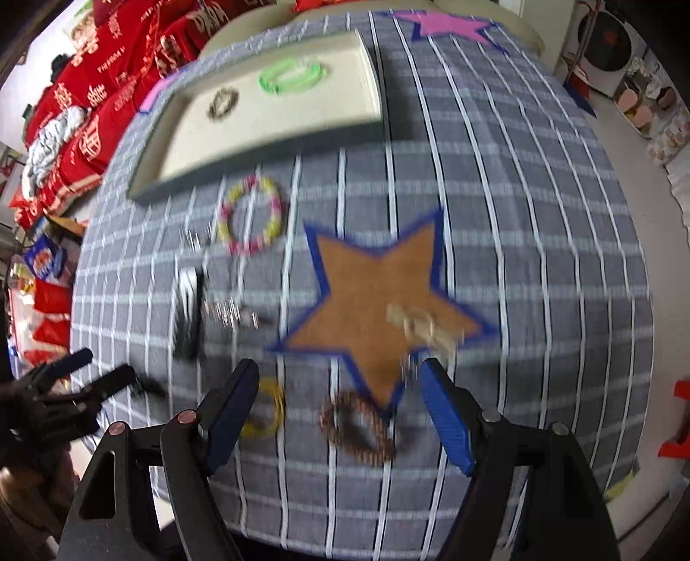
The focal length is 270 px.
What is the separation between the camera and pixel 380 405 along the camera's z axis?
0.165m

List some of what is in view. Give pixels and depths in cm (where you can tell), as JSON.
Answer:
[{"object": "brown star", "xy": [375, 294], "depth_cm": 17.9}, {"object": "brown woven bracelet", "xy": [357, 427]}, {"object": "yellow band", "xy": [268, 414]}]

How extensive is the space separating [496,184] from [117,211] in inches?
18.04

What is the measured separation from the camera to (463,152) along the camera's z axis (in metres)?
0.185

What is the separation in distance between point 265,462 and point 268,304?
0.126 meters

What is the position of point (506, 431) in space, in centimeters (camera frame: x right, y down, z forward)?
(5.2, 4.2, 6.2)

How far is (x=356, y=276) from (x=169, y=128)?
353 millimetres

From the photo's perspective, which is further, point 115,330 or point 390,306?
point 115,330

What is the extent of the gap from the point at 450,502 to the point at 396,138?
0.299 meters

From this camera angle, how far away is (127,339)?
224mm

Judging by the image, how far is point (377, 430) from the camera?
15.3 centimetres

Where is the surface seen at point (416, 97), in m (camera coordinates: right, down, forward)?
(0.080, -0.199, 0.205)

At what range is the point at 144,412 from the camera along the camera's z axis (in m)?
0.204

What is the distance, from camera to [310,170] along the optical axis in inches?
8.20

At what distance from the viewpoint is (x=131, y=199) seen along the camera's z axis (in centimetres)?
22.3

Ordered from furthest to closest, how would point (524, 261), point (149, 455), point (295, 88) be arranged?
point (295, 88) > point (524, 261) > point (149, 455)

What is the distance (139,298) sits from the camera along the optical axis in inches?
8.94

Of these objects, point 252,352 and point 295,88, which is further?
point 295,88
